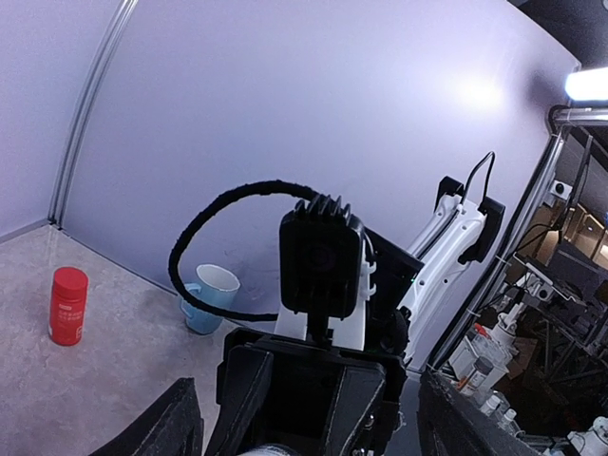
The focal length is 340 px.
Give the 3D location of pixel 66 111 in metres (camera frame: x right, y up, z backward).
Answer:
(-0.521, 0.255, -0.572)

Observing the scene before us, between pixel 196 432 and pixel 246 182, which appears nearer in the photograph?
pixel 196 432

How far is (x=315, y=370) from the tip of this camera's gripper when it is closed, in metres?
0.060

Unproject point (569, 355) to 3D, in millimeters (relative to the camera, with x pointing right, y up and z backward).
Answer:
(2650, -1274, -2461)

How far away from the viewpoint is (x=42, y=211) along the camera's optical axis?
62.6cm

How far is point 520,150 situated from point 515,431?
69.3 centimetres

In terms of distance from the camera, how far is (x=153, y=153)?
0.658 m

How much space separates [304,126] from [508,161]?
463 millimetres

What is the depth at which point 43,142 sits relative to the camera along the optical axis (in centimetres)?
53.9

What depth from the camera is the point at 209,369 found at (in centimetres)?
50.1

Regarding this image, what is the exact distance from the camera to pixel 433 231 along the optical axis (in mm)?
364

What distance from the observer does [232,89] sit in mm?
625

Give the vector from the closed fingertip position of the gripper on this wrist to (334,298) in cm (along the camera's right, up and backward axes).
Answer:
(1.2, 2.0, -5.2)

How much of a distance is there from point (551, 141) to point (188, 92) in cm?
83.2

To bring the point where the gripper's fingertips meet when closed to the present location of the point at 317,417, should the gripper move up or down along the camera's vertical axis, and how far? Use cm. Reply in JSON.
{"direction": "down", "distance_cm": 4.4}

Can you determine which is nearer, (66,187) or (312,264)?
(312,264)

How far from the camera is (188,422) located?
84 millimetres

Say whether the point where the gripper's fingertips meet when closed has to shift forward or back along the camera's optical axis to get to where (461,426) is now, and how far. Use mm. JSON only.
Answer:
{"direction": "back", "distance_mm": 30}

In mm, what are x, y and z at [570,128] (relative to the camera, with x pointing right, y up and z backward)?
(628, 236, -596)

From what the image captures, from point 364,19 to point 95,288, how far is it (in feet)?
2.416

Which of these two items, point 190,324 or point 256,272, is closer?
point 190,324

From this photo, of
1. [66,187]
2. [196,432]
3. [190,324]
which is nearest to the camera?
[196,432]

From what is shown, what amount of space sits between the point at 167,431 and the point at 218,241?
2.137 feet

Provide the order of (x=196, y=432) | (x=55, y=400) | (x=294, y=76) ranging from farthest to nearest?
(x=294, y=76)
(x=55, y=400)
(x=196, y=432)

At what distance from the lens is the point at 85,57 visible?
0.544 meters

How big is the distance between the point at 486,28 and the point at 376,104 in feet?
1.079

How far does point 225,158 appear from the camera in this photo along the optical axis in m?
0.660
